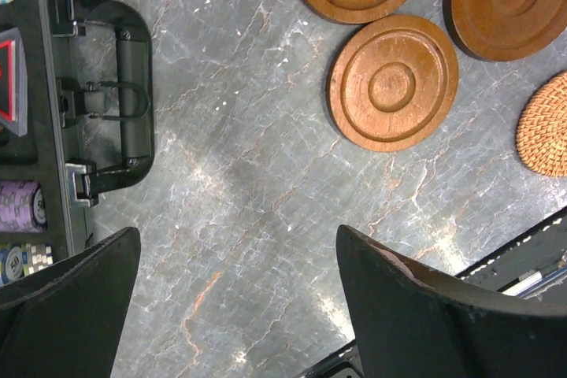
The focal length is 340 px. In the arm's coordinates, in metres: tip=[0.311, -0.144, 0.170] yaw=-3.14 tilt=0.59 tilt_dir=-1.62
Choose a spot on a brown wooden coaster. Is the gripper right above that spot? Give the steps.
Brown wooden coaster: at (394, 75)
Going straight down, the gripper lands at: (231, 158)
Error right in the picture ~ 0.136 m
Error up in the picture ~ 0.070 m
Picture right, in the arm's axes = (cos(yaw), sin(yaw)) = (cos(-3.14), sin(-3.14)) = (-1.000, -0.002)
Picture up, in the arm's axes = (-sin(yaw), cos(yaw)) = (0.002, -1.000)
Move = error right * picture right + error up * picture up = 0.136 * (-1.000, -0.002) + 0.070 * (0.002, -1.000) = (-0.136, -0.070) m
Target = tip + move = (0.311, -0.144) + (-0.136, -0.070) = (0.175, -0.214) m
Length of the move = sqrt((-0.136)**2 + (-0.070)**2) = 0.153 m
Lined up (within 0.02 m)? 0.153 >= 0.02, so no
